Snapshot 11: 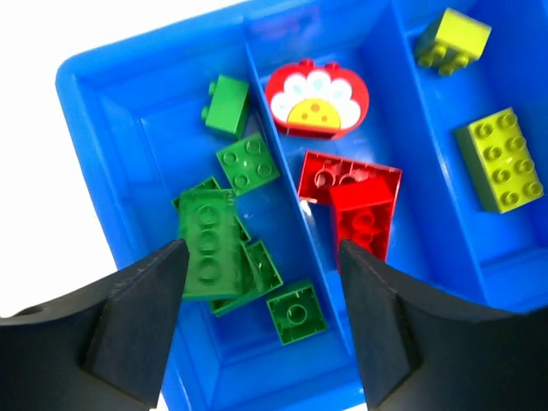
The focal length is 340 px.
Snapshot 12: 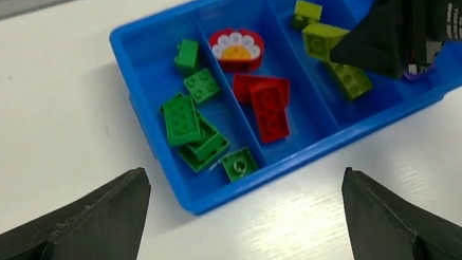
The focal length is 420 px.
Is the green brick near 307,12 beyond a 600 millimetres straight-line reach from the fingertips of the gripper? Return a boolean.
false
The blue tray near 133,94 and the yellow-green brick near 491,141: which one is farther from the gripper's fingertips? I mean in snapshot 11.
yellow-green brick
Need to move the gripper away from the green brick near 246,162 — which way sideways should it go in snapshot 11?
right
